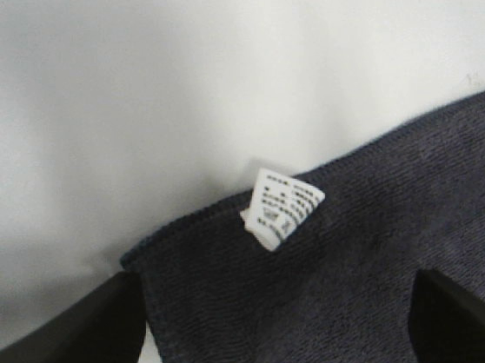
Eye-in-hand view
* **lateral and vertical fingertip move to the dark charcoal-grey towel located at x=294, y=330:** right: 1 centimetre / down: 2 centimetres
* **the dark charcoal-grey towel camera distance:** 14 centimetres
